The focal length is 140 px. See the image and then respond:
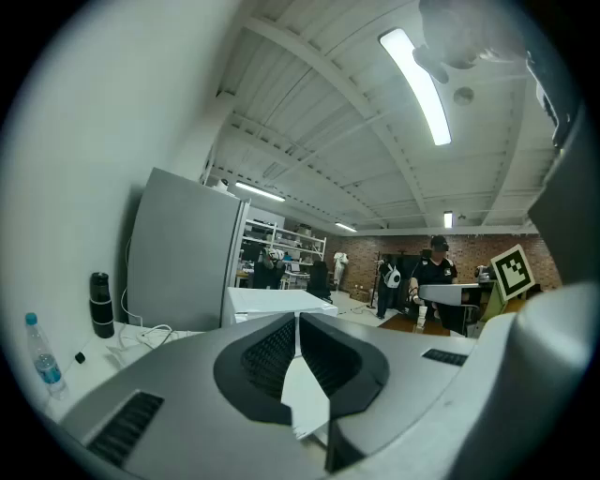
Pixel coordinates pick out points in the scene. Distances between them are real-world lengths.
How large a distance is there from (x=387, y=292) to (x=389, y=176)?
2.945 meters

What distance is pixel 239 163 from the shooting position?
2755 mm

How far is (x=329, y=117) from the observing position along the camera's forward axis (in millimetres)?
1438

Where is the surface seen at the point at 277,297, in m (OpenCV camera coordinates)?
(-0.110, 0.277, 0.649)

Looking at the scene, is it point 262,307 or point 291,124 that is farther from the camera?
point 291,124

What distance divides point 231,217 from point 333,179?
8.799ft

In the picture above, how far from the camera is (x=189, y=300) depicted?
23.11 inches

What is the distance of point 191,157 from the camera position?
1.018m

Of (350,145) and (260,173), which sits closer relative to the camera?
(350,145)

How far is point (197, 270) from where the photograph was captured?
0.620 m

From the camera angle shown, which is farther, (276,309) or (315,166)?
(315,166)

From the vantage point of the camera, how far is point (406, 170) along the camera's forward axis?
5.968ft

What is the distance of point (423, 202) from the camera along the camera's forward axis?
2.708m

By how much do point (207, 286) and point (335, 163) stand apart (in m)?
2.613

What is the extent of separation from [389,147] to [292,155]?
1.596 metres

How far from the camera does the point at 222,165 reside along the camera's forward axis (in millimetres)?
2860

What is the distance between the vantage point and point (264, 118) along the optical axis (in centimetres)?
156.9

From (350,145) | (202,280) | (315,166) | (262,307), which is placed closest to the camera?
(262,307)

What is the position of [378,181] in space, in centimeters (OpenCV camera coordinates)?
(160.0, -120.4, 255.9)

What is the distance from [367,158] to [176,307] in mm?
2842

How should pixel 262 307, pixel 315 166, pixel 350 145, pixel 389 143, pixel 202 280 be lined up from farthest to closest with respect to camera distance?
1. pixel 315 166
2. pixel 350 145
3. pixel 389 143
4. pixel 202 280
5. pixel 262 307

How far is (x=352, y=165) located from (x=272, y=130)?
148.0cm

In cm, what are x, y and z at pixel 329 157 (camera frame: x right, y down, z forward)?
(51.4, -143.0, 223.1)
